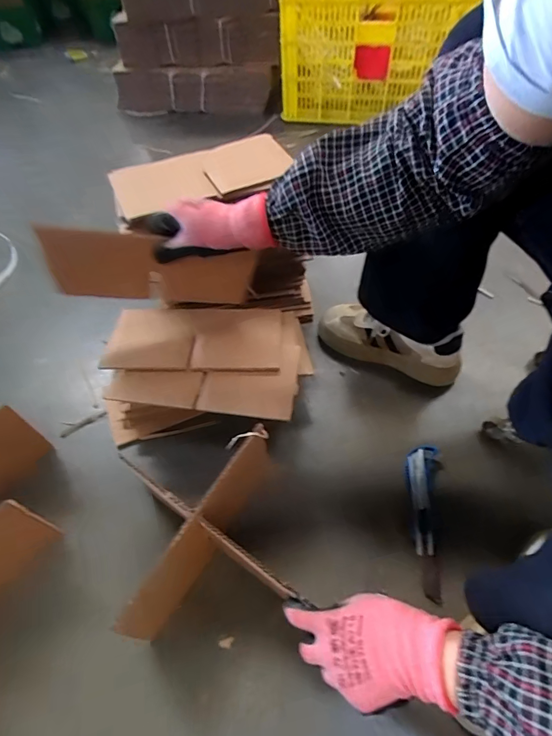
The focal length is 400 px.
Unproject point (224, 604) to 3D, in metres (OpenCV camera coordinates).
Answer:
(-0.063, 0.288, 0.483)

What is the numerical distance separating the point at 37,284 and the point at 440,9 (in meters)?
1.256

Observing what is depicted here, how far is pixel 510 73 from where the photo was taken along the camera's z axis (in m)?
0.250

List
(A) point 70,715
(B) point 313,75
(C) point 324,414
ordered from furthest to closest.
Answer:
(B) point 313,75 > (C) point 324,414 > (A) point 70,715

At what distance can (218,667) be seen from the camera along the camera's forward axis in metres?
0.454

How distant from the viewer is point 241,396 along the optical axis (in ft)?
1.739

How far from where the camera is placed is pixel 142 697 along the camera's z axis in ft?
1.469

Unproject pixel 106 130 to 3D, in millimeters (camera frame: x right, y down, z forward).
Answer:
(-544, -764, 1277)

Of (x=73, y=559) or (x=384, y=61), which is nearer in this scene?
(x=73, y=559)

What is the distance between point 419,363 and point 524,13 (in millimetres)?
478

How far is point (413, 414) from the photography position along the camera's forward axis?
2.112 feet

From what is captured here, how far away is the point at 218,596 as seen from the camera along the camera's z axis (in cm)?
48.7

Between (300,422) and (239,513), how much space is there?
189 millimetres

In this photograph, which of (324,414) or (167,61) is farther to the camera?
(167,61)

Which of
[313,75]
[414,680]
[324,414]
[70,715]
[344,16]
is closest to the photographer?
[414,680]

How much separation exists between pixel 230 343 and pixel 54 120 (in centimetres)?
126.0

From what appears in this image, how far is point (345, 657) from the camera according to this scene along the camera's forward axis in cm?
33.0

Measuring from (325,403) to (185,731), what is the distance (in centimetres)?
44.4

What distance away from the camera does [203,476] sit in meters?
0.607

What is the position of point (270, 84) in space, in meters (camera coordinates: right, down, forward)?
(-0.020, -0.977, 1.368)

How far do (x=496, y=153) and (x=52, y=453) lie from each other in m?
0.673

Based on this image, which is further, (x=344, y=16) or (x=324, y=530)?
(x=344, y=16)

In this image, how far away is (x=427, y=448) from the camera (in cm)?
57.8
